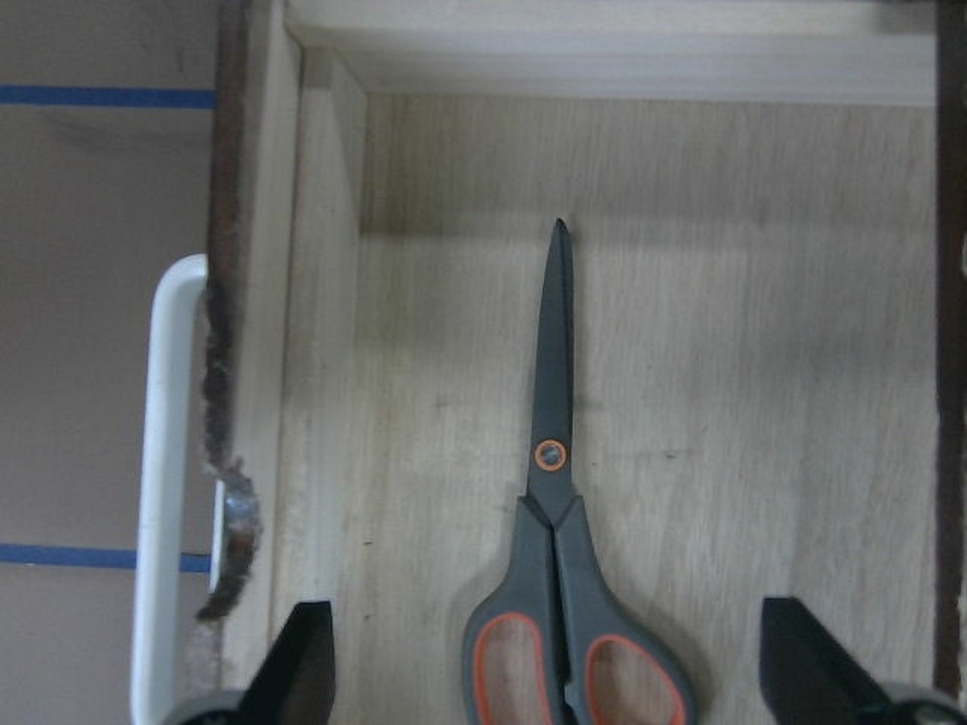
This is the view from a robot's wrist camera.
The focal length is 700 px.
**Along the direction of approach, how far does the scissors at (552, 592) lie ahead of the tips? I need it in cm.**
7.7 cm in the pointing direction.

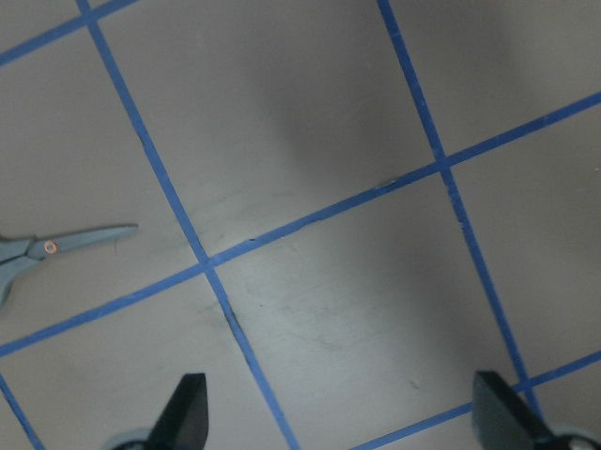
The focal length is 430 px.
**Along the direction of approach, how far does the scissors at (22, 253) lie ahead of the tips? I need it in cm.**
24.4 cm in the pointing direction.

